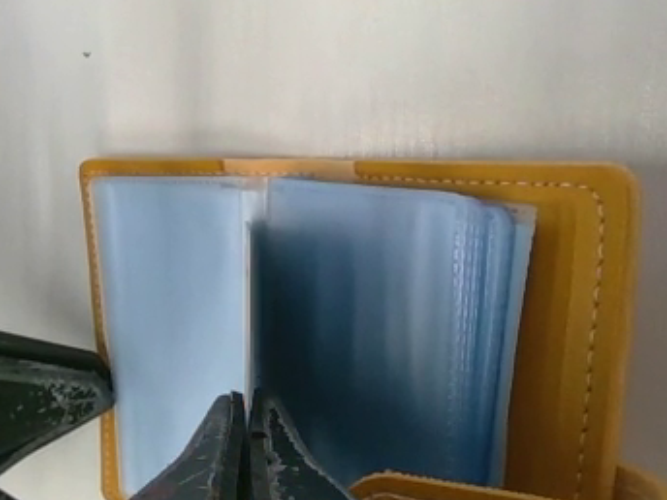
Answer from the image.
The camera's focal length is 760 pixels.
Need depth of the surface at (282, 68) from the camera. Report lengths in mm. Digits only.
169

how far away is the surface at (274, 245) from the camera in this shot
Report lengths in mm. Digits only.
152

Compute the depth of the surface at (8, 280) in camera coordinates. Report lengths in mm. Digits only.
258

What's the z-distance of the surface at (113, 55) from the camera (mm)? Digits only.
208

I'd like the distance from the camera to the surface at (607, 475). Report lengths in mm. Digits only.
119

